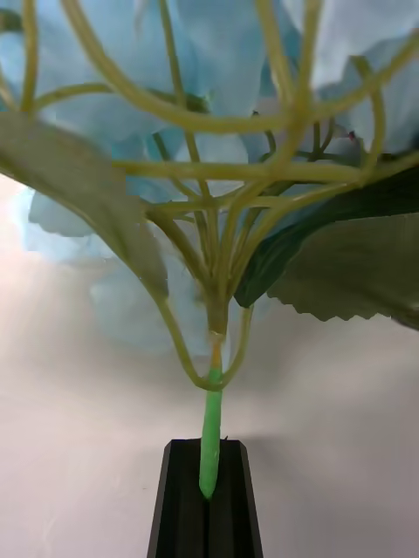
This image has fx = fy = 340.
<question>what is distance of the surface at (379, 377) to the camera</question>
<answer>0.117 meters</answer>
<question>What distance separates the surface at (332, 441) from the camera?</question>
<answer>0.118 meters</answer>
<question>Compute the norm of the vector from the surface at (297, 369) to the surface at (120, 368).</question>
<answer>0.065 meters</answer>
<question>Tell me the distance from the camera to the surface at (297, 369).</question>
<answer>0.121 meters</answer>
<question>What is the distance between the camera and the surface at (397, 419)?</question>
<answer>0.114 meters</answer>
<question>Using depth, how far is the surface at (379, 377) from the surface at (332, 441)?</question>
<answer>0.028 meters</answer>
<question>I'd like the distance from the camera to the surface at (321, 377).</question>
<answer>0.120 meters</answer>
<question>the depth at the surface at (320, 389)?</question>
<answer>0.120 meters</answer>
